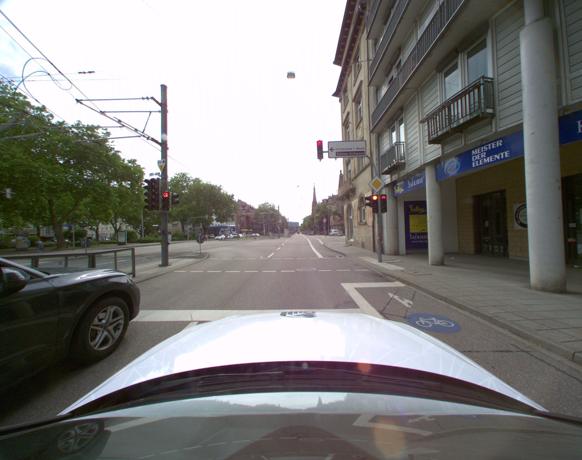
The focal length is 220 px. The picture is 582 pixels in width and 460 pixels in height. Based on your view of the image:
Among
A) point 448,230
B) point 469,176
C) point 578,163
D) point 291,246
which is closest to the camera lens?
point 578,163

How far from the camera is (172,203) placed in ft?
31.4

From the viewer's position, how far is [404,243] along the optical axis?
1217 centimetres

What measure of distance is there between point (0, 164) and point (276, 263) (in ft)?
106

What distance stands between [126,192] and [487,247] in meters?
42.8

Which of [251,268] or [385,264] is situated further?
[385,264]

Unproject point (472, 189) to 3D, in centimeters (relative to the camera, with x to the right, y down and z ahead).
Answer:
(898, -194, 1103)

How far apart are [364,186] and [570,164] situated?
359 inches

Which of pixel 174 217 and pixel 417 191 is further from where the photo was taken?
pixel 174 217

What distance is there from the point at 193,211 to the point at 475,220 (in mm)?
69924

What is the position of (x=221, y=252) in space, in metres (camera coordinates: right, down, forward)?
(-5.64, 1.79, 16.75)

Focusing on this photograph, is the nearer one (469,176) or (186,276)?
(186,276)

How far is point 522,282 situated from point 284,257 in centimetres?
965

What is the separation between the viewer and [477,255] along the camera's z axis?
10389 millimetres

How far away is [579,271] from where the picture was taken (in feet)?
20.4

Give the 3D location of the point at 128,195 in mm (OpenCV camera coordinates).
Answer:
(-27099, -5342, 35517)

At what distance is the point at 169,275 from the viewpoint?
7.49m

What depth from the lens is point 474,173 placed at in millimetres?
10902

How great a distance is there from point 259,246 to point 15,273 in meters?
21.3

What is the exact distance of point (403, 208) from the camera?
12.2 m

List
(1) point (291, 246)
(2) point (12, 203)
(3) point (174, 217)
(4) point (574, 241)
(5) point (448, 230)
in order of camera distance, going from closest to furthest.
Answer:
(4) point (574, 241)
(5) point (448, 230)
(1) point (291, 246)
(2) point (12, 203)
(3) point (174, 217)

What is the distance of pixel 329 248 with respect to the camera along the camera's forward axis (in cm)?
1974

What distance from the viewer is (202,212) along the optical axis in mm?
67441
